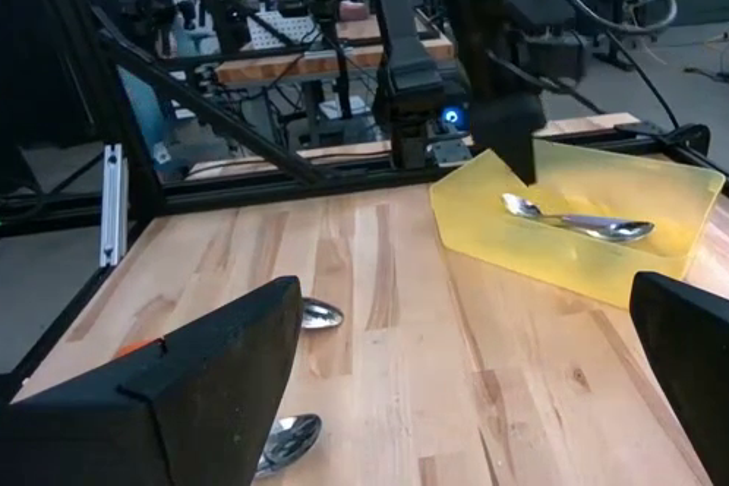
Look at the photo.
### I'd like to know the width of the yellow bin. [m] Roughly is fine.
0.28 m

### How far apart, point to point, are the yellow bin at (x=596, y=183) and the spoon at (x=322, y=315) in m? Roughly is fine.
0.35 m

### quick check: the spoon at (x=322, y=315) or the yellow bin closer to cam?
The spoon

